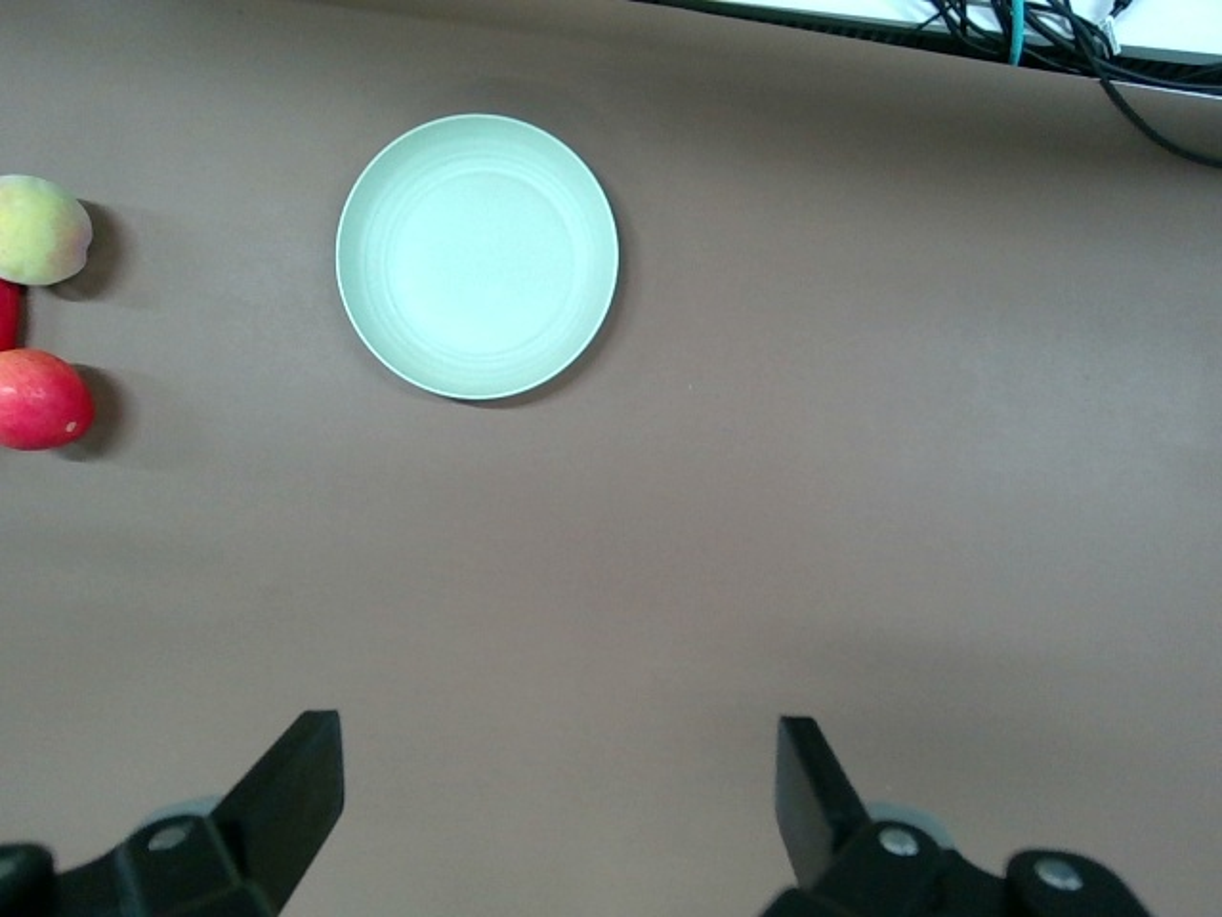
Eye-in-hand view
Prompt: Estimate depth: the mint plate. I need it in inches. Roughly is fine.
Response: 24 in

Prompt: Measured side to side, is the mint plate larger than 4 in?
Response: Yes

